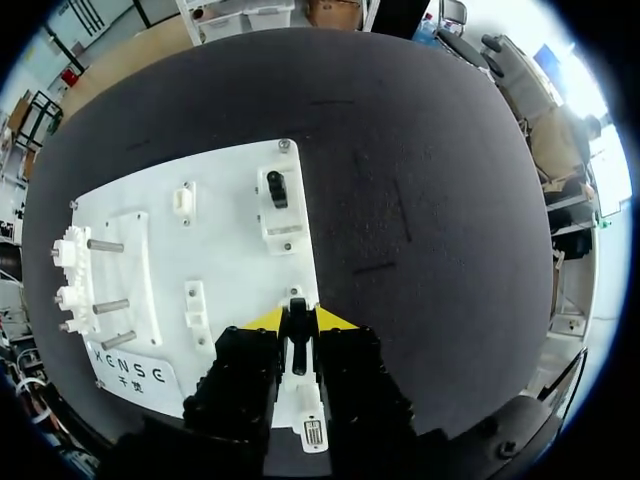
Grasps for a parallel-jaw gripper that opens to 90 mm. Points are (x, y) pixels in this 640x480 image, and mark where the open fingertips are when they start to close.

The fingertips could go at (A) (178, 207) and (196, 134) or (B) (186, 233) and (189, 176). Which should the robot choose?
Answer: B

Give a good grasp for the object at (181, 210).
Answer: [[169, 207], [204, 200]]

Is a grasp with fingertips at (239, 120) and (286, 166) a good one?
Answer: No

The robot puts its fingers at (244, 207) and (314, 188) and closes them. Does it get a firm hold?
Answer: Yes

